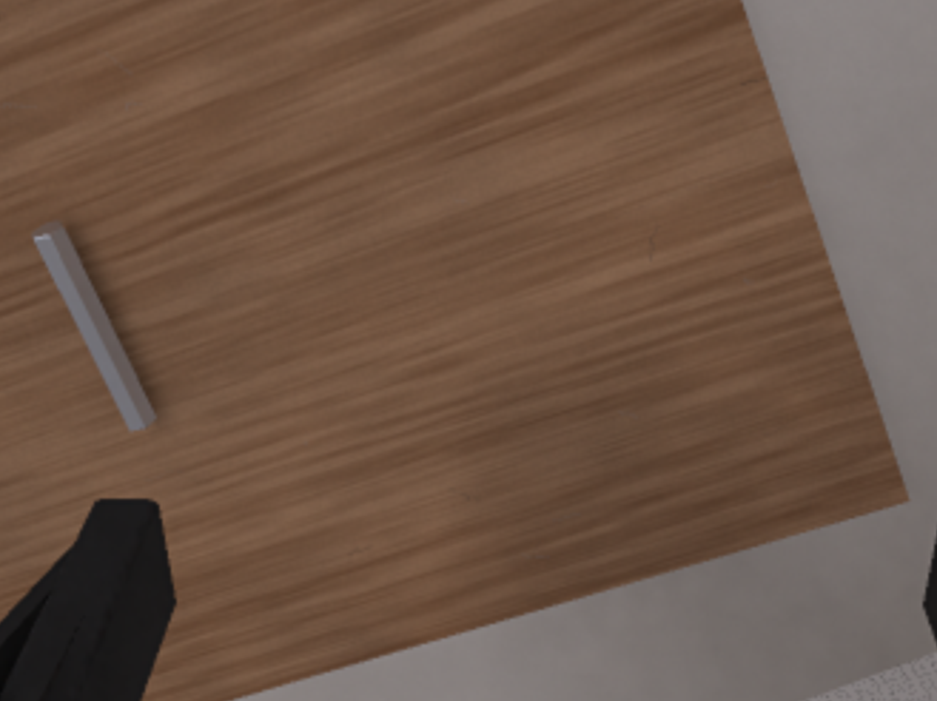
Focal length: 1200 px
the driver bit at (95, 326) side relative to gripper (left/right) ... Left
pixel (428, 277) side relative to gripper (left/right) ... Left
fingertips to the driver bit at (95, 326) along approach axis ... 10.7 cm
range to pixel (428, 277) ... 24.0 cm
